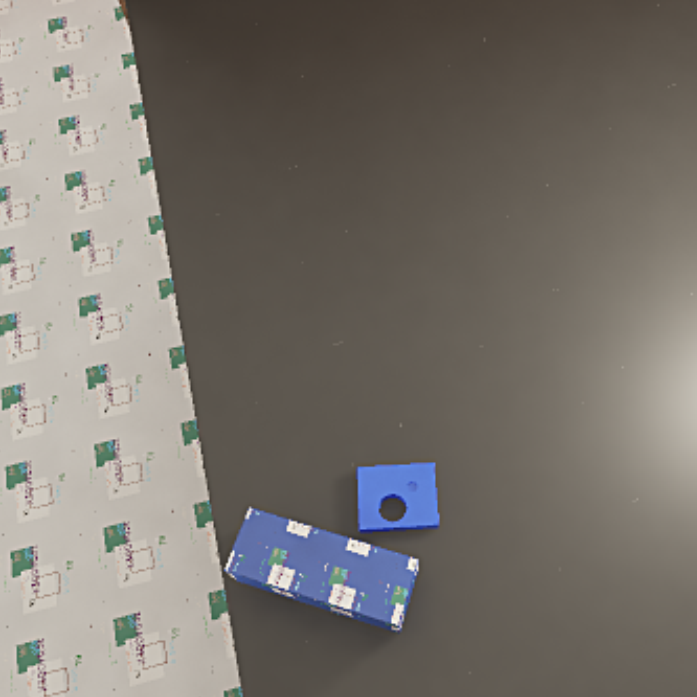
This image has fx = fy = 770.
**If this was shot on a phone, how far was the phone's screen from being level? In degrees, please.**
26 deg

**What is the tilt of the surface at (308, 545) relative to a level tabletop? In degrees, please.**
0 deg

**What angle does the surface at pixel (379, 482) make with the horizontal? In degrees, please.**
0 deg

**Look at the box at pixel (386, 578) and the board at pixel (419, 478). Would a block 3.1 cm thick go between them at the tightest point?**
no

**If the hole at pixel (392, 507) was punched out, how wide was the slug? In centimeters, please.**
2.7 cm

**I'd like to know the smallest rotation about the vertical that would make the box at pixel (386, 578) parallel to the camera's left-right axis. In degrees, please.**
19 deg

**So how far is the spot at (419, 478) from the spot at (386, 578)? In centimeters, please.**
11.7 cm

